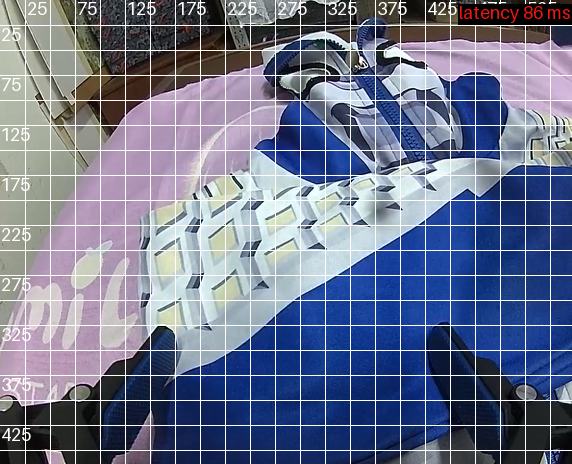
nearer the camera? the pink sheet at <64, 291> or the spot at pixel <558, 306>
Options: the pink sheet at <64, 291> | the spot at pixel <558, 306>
the spot at pixel <558, 306>
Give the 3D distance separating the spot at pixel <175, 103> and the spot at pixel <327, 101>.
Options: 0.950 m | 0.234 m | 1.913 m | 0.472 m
0.234 m
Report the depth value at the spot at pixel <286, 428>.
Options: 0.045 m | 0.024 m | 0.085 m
0.085 m
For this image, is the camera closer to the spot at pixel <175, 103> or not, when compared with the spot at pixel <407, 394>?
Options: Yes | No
No
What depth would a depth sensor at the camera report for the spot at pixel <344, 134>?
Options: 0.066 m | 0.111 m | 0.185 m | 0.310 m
0.185 m
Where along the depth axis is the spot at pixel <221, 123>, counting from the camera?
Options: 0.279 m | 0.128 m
0.279 m
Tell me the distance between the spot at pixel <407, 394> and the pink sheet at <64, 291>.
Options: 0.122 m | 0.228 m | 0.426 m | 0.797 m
0.228 m
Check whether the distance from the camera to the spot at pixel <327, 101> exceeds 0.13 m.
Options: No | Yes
Yes
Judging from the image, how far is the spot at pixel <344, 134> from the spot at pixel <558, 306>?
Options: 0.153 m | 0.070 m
0.153 m
